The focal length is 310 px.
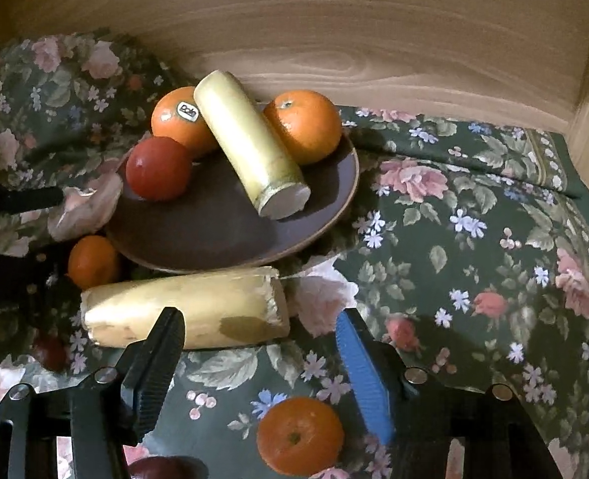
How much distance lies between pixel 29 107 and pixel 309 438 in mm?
396

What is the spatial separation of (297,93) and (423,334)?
0.18 metres

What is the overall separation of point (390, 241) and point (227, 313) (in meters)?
0.11

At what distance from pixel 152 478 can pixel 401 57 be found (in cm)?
36.9

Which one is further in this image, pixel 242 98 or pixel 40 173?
pixel 40 173

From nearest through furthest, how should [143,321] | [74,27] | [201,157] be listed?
[143,321]
[201,157]
[74,27]

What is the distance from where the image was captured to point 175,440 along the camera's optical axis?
116 millimetres

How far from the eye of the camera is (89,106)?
0.25 m

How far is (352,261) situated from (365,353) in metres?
0.10

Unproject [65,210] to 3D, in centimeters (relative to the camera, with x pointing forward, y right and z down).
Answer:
(16.8, -15.3, -2.0)

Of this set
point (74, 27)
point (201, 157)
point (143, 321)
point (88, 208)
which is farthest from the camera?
point (74, 27)

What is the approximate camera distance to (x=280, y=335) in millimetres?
142

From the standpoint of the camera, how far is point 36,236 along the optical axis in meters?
0.21

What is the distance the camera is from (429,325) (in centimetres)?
15.2

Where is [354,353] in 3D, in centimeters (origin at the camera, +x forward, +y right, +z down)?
(9.8, 2.1, 3.8)

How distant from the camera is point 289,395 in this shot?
0.432 feet

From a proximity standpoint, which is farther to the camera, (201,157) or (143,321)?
(201,157)

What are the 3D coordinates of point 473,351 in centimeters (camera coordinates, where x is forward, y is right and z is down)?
(13.9, 9.7, 5.9)

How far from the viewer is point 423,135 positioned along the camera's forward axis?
0.26 meters

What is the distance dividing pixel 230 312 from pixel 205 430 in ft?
0.19

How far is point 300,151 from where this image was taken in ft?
0.68

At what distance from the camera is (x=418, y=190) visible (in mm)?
218
